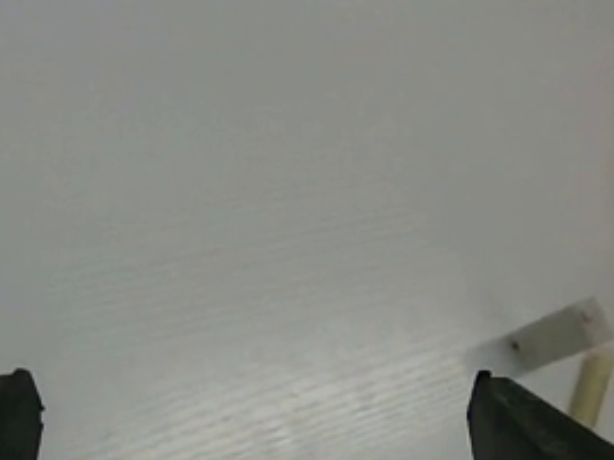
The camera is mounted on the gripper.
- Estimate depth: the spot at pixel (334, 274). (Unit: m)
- 0.408 meters.
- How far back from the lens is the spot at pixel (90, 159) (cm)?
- 39.0 centimeters.
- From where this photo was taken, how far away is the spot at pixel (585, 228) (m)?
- 0.462 meters.
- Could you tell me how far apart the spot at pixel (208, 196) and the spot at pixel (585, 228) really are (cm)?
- 19.6 centimeters.
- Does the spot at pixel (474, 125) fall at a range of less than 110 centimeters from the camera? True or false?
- True.
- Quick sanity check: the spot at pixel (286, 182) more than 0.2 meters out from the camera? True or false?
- True.
